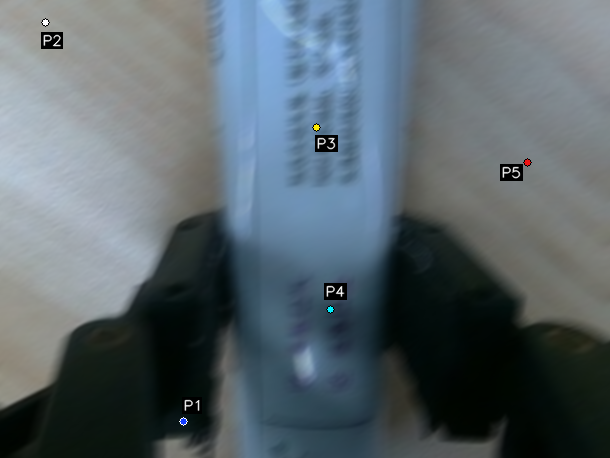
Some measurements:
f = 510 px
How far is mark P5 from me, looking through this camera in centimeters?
11.1 cm.
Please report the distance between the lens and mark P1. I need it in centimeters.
7.2 cm.
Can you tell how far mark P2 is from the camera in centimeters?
9.6 cm.
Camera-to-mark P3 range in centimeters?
8.5 cm.
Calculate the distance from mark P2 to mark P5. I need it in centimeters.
10.2 cm.
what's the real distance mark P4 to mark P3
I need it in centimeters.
3.0 cm.
